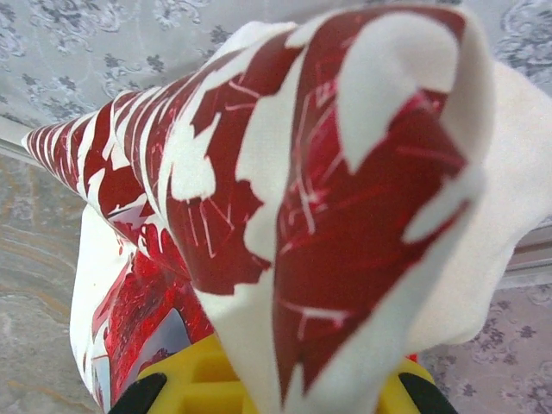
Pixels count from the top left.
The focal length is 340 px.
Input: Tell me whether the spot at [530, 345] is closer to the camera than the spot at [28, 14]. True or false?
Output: False
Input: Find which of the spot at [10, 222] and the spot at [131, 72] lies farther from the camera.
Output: The spot at [10, 222] is the more distant one.
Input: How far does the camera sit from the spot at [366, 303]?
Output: I'd say 53 millimetres.
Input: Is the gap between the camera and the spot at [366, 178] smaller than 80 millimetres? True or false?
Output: True
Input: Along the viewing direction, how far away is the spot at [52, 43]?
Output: Depth: 223 millimetres.
